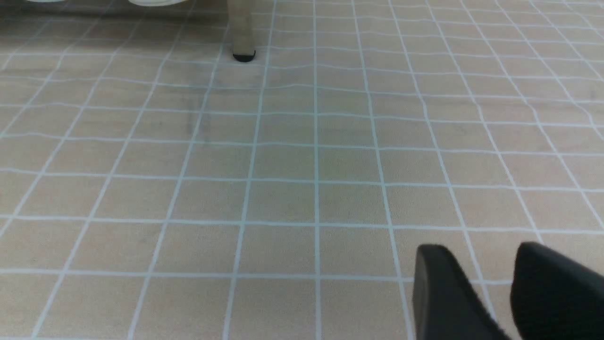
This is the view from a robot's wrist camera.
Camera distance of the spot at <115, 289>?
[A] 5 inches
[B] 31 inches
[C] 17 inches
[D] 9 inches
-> D
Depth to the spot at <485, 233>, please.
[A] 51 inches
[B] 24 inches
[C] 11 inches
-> C
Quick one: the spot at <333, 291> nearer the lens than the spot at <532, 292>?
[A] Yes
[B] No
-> B
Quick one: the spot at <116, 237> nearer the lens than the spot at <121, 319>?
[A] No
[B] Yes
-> A
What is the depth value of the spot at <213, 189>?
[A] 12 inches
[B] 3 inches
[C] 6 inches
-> A
